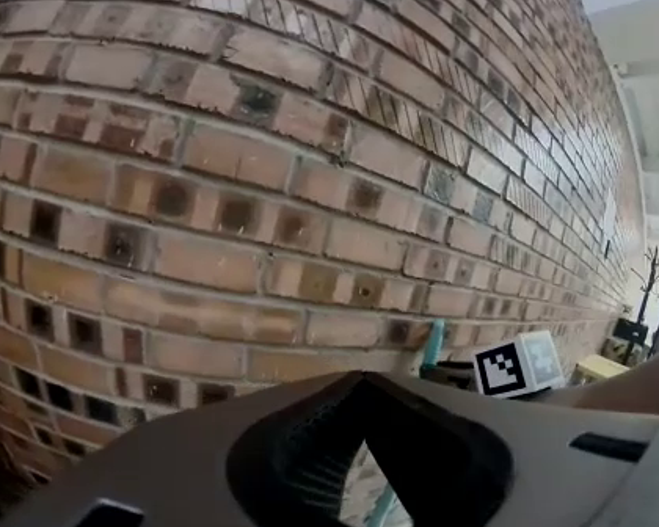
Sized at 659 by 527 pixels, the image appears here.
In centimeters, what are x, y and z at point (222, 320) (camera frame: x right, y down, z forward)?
(-12.7, 6.8, 27.2)

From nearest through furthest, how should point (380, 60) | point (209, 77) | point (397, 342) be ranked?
point (209, 77) → point (380, 60) → point (397, 342)

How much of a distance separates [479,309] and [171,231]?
51.4 cm

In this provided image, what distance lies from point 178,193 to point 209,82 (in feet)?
0.405

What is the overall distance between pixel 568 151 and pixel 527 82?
0.278 meters

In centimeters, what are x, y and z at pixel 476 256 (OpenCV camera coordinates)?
(26.3, -1.1, 37.6)

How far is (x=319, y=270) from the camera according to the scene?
0.962 ft

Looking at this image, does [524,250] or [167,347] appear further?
[524,250]

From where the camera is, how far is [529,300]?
484 millimetres

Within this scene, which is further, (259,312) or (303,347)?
(303,347)

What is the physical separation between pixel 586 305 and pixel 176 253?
1458 millimetres

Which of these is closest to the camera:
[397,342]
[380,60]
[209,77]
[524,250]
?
[209,77]

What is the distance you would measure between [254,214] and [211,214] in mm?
47

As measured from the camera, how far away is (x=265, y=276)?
276 mm

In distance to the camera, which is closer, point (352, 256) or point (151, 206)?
point (151, 206)

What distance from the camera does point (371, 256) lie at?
1.018 ft

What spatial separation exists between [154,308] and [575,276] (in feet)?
3.726

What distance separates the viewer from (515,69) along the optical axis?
310 mm

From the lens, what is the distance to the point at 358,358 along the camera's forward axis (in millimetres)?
344

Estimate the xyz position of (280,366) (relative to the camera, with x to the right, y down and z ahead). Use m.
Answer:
(-0.068, 0.137, 0.308)

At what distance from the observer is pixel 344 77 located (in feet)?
0.794

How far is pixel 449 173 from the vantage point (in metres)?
0.318

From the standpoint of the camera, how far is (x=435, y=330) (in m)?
0.364
